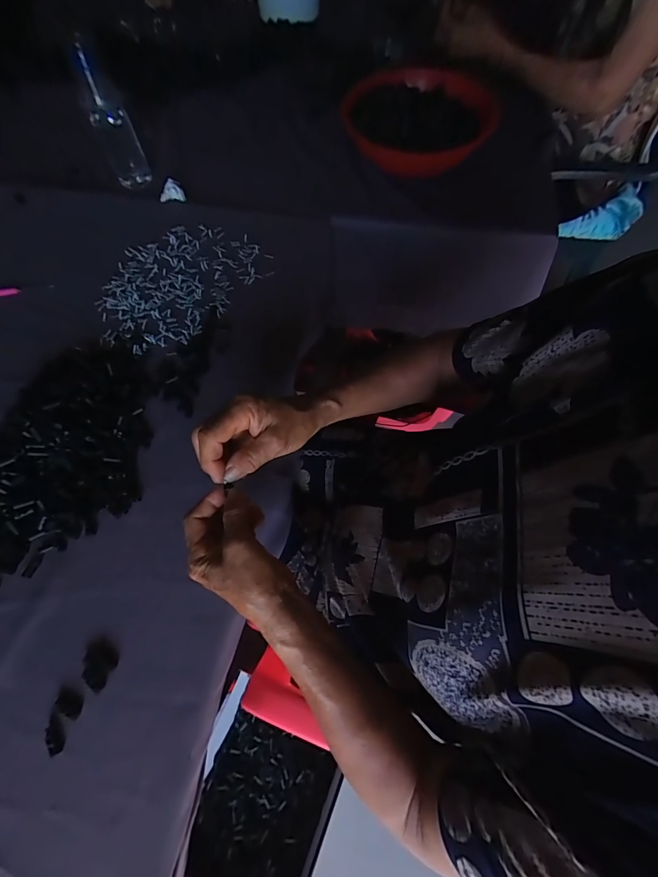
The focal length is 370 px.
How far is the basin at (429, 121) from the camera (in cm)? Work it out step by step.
Endpoints: (340, 113), (500, 113)
True span ≈ 27.1 cm
Apparent span = 500 − 340 = 160 px
Depth = focal length × true span ÷ apparent span = 370 × 27.1 ÷ 160 = 62.7 cm
